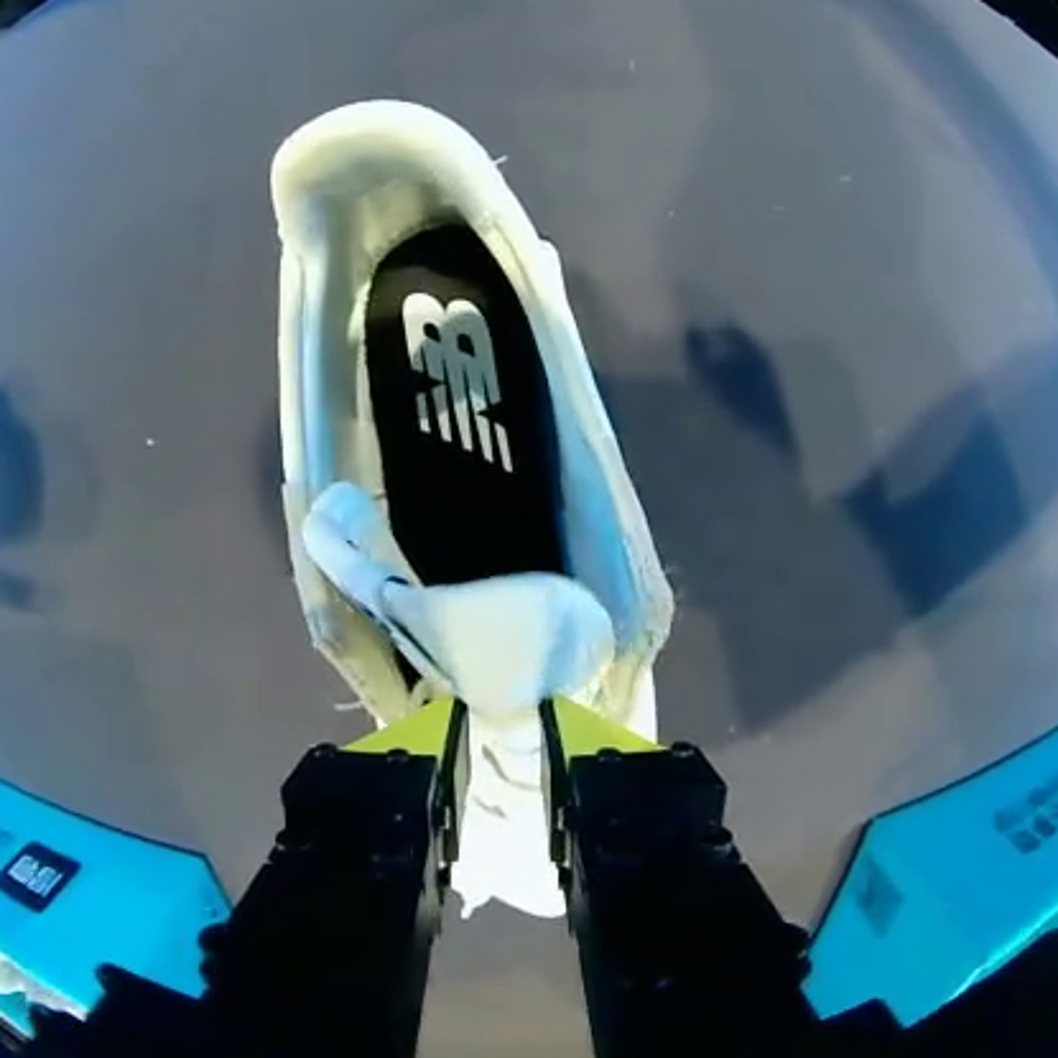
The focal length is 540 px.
The range from the camera to the black insole is 164 mm.
From one end to the other, the shoe tongue at (523, 638) is roughly 42 mm.
The distance from the black insole at (449, 353) to the shoe tongue at (523, 638) is 95 mm.
